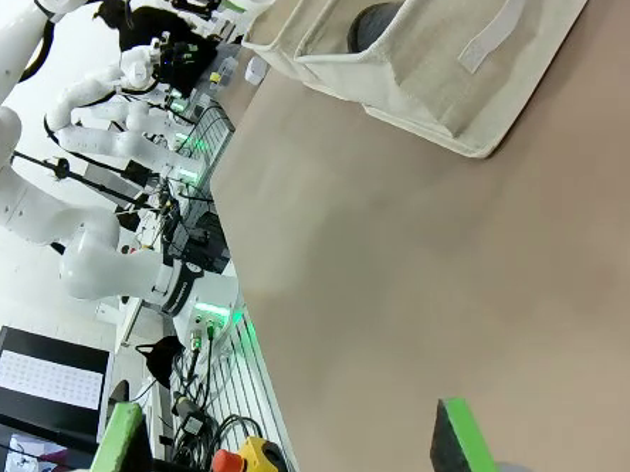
Seen from the camera, the surface at 65,34 lies further off than the surface at 83,223 by about 3184 millimetres.
Relative to the camera, the surface at 593,226 sits at a depth of 292 millimetres.
The z-distance from the camera to the surface at 539,408 is 272 millimetres.
From the surface at 467,189 to the surface at 539,408 it is 201 millimetres.
From the lens, the surface at 476,184 is about 409 millimetres away.
The surface at 467,189 is at a depth of 416 millimetres.
